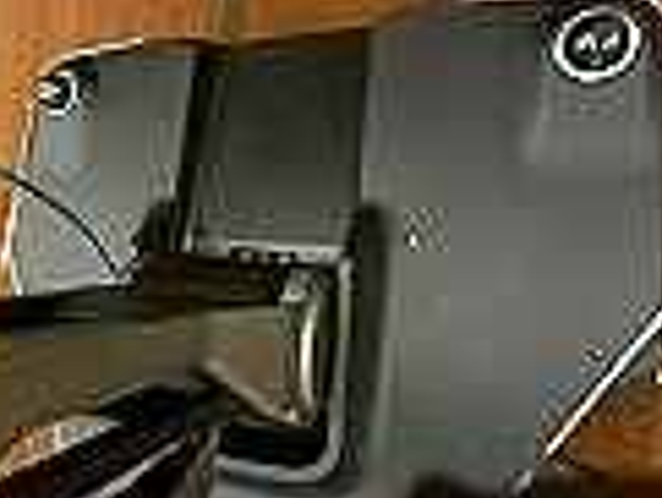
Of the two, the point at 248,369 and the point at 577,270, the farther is the point at 577,270.
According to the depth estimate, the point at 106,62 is 0.533 m from the camera.
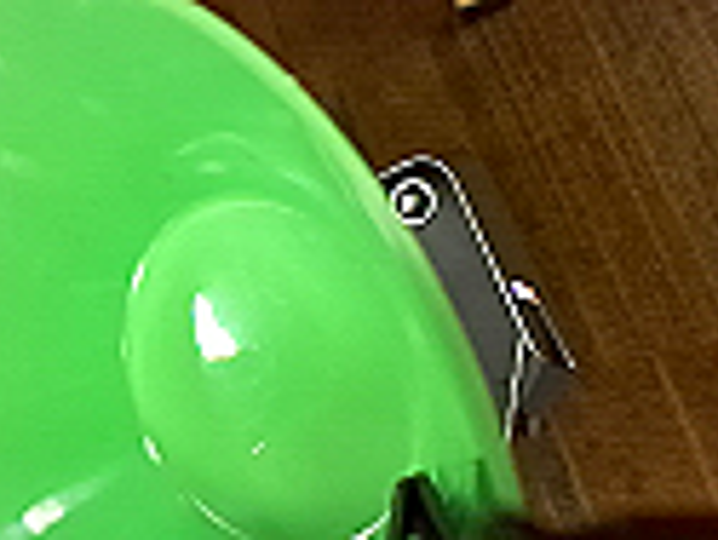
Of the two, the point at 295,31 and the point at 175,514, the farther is the point at 295,31.
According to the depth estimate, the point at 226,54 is 0.113 m from the camera.
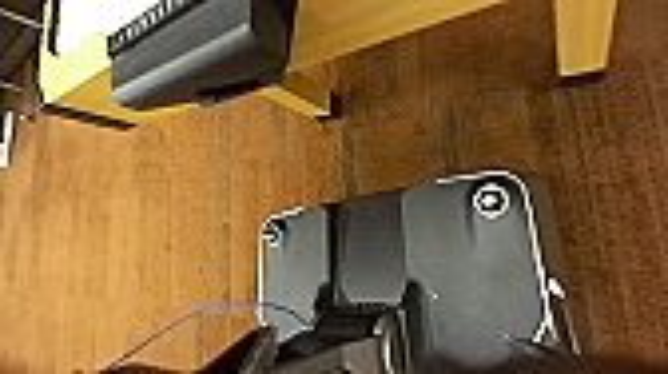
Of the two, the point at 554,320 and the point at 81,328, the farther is the point at 81,328.
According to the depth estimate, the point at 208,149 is 1.646 m from the camera.
